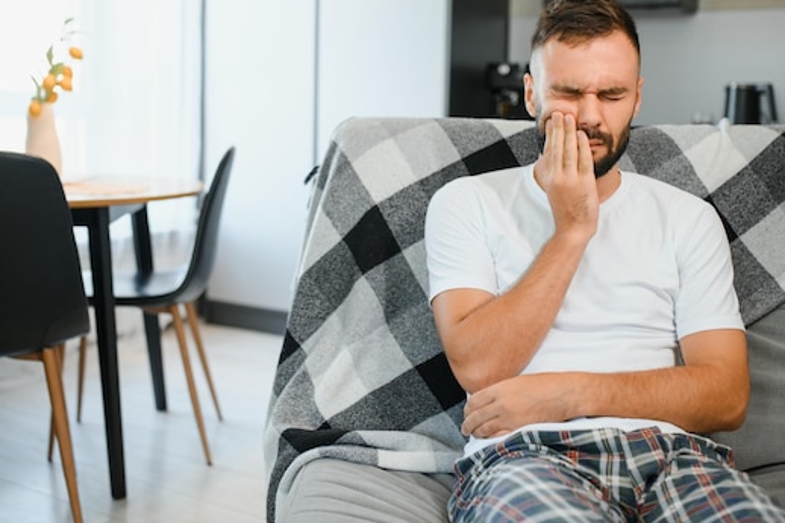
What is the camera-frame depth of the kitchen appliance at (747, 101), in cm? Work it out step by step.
Edge pixels: (723, 103), (776, 103)
Real size parallel to the image plane ≈ 19.6 cm
Apparent size = 776 − 723 = 53 px
Focal length ≈ 950 px
Depth = focal length × real size / apparent size = 950 × 19.6 / 53 = 351.3 cm
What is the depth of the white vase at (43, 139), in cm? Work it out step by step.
Edge pixels: (50, 103), (59, 175)
Real size parallel to the image plane ≈ 21.2 cm
Apparent size = √((59 − 50)² + (175 − 103)²) = 73 px
Depth = focal length × real size / apparent size = 950 × 21.2 / 73 = 275.9 cm
